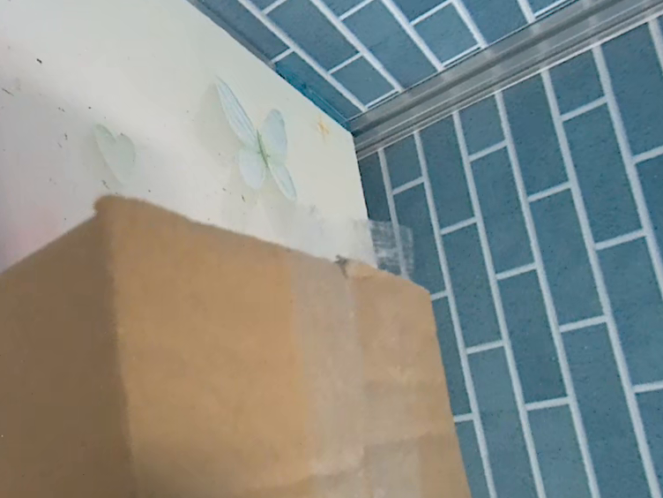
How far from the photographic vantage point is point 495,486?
66.5 cm

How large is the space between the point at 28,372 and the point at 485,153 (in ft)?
2.326

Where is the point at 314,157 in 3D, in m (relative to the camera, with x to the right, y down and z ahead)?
(-0.023, -0.078, 0.621)

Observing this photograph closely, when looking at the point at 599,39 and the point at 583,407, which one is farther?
the point at 599,39

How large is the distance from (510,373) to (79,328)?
65.7 cm

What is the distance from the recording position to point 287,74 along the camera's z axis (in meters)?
0.676

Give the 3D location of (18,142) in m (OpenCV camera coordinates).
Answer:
(-0.156, -0.053, 0.280)

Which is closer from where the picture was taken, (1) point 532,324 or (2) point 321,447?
(2) point 321,447

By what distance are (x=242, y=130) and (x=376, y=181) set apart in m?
0.318

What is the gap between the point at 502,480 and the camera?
26.12 inches

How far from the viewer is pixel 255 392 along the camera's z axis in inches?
3.48

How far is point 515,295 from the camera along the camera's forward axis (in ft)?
2.306

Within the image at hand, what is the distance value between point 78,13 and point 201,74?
0.123 metres

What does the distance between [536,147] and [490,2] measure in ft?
0.467

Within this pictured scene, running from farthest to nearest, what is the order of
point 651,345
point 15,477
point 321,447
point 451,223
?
point 451,223 → point 651,345 → point 321,447 → point 15,477

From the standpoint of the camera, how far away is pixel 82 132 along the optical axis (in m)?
0.327

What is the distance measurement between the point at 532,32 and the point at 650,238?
0.717ft

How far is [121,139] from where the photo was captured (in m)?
0.359

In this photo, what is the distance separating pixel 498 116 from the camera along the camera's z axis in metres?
0.752

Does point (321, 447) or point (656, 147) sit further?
point (656, 147)

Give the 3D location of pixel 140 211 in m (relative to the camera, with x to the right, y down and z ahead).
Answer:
(-0.024, -0.005, 0.075)

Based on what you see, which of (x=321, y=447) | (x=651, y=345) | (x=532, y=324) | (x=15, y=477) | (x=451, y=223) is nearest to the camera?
(x=15, y=477)

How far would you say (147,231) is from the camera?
76mm
